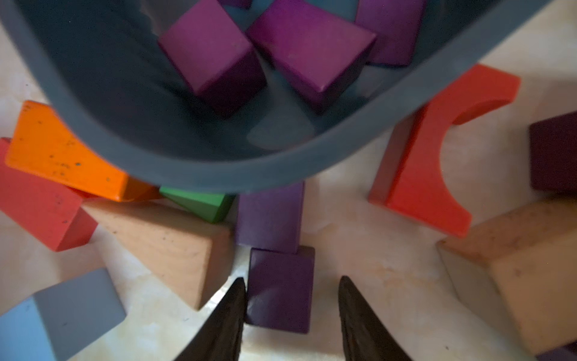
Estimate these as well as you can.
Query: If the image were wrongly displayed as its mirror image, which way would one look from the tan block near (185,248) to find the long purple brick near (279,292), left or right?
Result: Left.
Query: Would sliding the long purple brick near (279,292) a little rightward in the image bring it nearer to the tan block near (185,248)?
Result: No.
